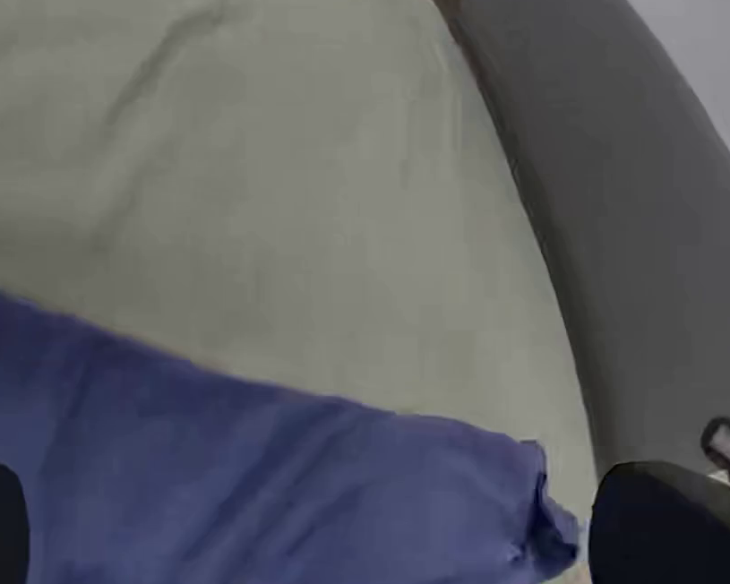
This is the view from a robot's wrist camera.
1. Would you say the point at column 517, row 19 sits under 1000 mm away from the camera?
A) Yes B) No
B
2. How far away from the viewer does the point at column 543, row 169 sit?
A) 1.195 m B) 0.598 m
A
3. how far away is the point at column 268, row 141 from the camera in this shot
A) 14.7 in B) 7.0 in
A
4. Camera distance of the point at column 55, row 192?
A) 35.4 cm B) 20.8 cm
B
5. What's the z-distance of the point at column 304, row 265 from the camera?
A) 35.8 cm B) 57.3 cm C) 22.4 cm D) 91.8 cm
A
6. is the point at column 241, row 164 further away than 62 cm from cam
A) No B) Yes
A
